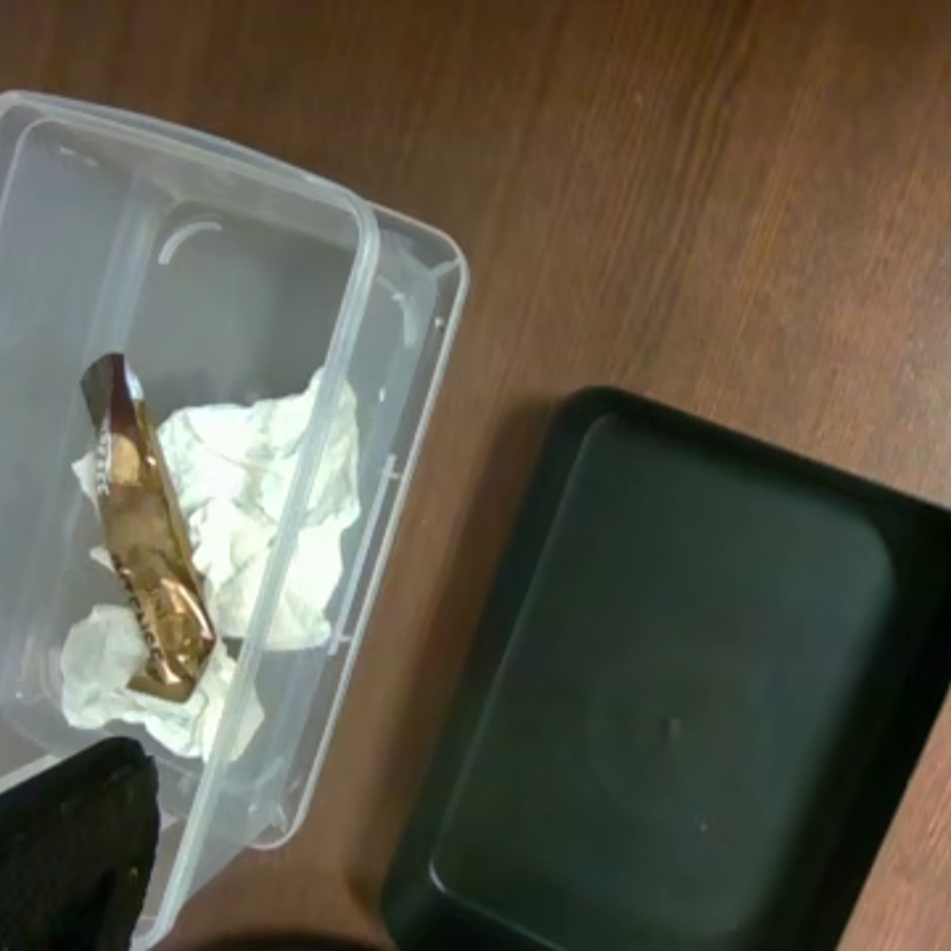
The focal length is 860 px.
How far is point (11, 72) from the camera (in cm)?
47.0
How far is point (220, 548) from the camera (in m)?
0.415
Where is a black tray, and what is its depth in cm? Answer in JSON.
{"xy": [735, 606], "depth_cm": 38.5}
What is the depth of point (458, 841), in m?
0.417
